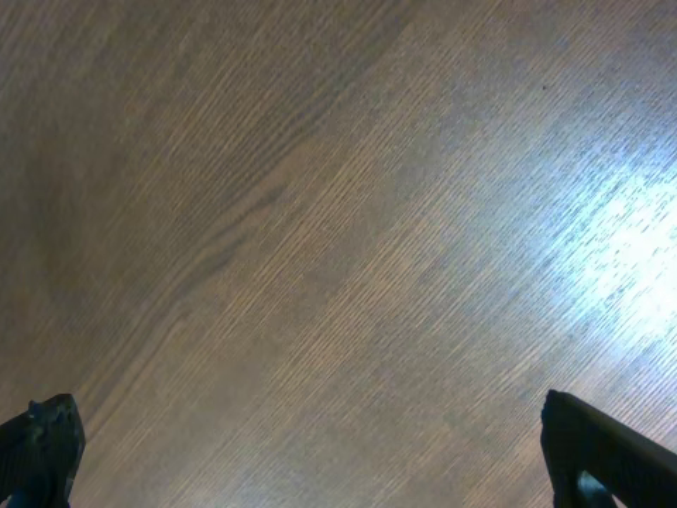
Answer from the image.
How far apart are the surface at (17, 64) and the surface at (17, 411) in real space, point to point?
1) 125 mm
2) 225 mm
2

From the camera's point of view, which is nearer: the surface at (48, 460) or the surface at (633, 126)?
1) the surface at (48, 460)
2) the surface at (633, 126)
1

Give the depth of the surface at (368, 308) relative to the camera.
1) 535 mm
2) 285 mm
2

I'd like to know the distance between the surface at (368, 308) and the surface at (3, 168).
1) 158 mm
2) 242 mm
2

